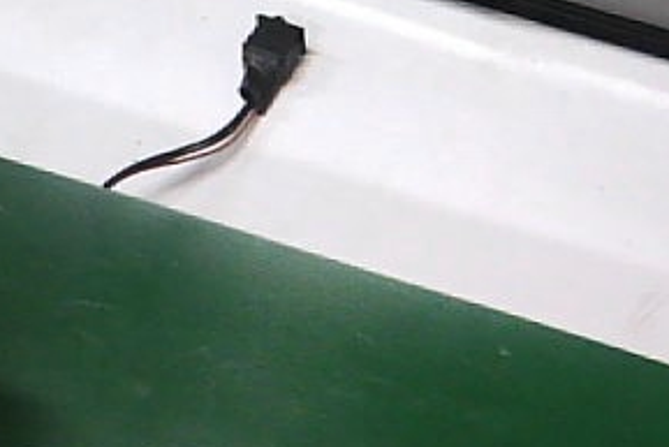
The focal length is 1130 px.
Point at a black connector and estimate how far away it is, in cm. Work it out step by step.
Pixel: (274, 49)
Opposite edges: (246, 100), (288, 23)
Size in pixels = sqrt((288 - 246)^2 + (100 - 23)^2) = 88 px
Actual size: about 3.7 cm
Distance from the camera = focal length * actual size / size in pixels = 1130 * 3.7 / 88 = 47.5 cm
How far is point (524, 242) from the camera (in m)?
0.423
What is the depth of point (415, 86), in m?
0.459
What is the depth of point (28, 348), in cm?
31.9
